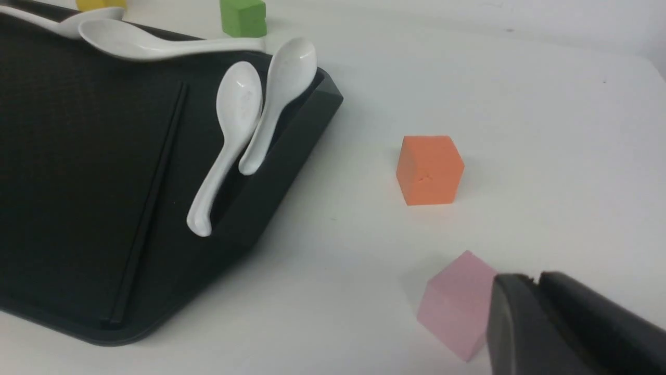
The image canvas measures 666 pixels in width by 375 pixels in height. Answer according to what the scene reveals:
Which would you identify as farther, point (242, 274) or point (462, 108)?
point (462, 108)

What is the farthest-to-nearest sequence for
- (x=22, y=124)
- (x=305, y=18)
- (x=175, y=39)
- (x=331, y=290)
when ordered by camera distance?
(x=305, y=18)
(x=175, y=39)
(x=22, y=124)
(x=331, y=290)

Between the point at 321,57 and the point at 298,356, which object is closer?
the point at 298,356

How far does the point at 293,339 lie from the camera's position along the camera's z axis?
0.24 m

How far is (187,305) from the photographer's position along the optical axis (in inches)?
10.04

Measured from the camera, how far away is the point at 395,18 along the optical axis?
542mm

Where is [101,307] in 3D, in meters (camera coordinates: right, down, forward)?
(-0.128, 0.059, 0.253)

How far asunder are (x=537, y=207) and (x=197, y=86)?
28.9 cm

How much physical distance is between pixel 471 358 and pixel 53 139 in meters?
0.32

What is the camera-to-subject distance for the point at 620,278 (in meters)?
0.29

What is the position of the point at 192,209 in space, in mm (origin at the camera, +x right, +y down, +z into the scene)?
(-93, 8, 291)

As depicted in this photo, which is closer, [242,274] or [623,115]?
[242,274]

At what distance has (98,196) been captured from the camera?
0.31 metres

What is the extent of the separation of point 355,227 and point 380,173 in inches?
2.30

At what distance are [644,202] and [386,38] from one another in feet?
0.96

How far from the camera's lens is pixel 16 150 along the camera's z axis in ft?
1.10

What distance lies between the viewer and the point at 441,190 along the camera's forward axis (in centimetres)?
31.2

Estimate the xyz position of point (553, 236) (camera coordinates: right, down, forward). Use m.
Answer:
(0.137, 0.026, 0.307)

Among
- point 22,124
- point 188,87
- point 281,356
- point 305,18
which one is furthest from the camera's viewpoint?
point 305,18

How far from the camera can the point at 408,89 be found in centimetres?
43.1

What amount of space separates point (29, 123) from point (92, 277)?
167mm

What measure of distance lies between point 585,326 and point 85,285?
25.6cm

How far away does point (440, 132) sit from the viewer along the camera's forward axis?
38.5cm
